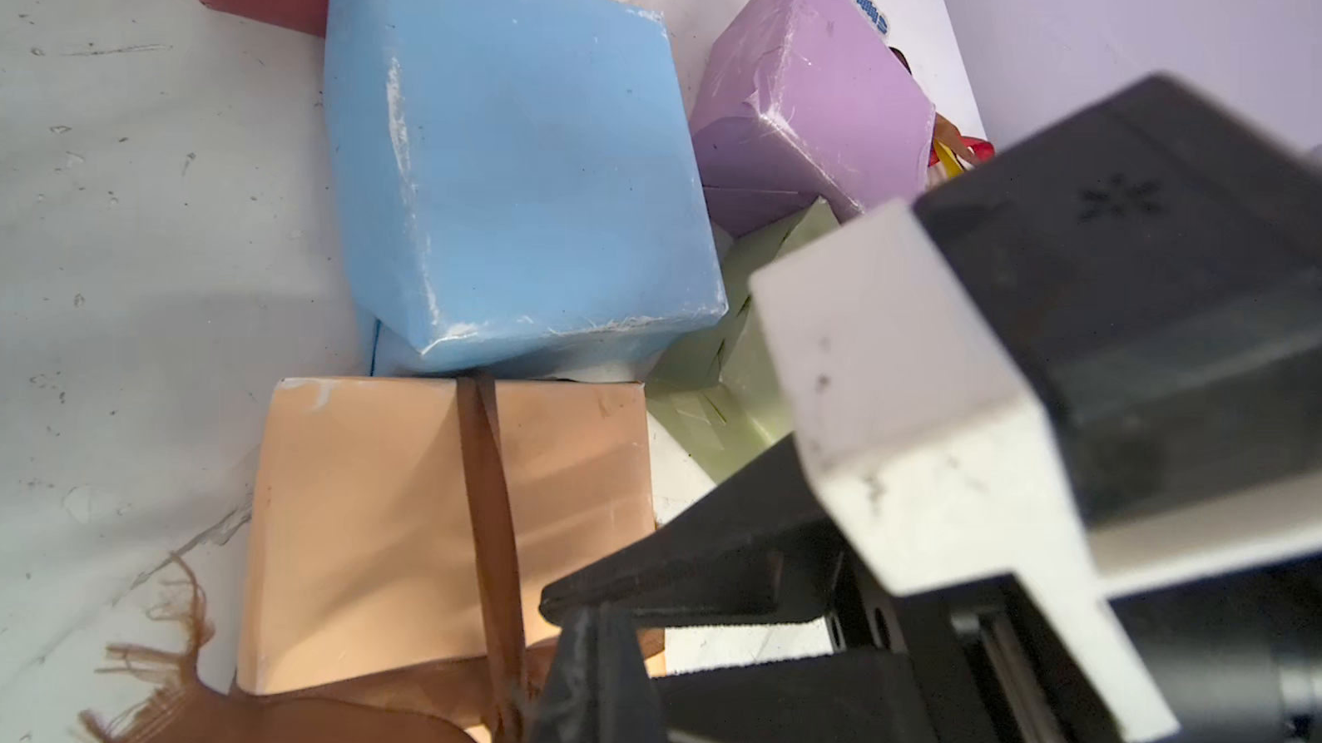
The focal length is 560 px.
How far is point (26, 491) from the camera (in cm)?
16.9
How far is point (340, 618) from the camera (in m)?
0.149
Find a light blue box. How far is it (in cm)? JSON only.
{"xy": [512, 177], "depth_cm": 19.0}
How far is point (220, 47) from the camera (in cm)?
22.2
